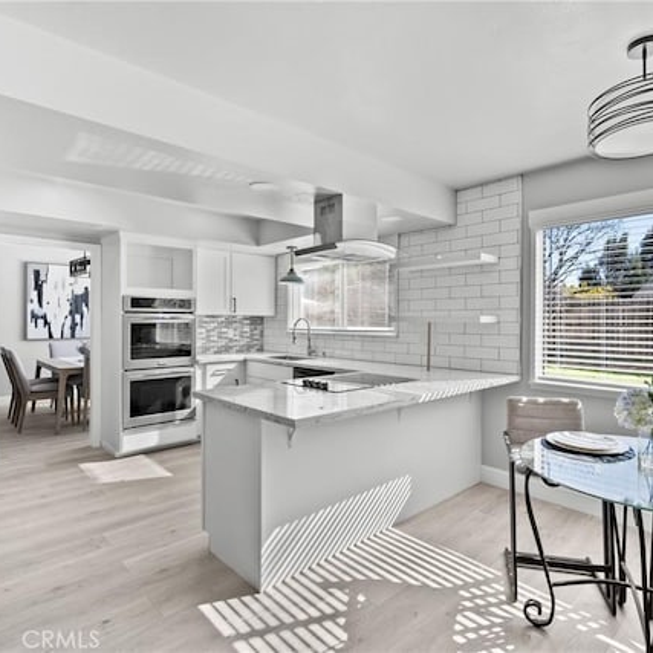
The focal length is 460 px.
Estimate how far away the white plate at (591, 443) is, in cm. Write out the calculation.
Endpoints: (543, 437), (629, 451)
Real size ≈ 39.6 cm
Size in the image = √((629 - 543)² + (451 - 437)²) = 87 px
Distance = focal length · real size / size in the image = 460 · 39.6 / 87 = 209.4 cm
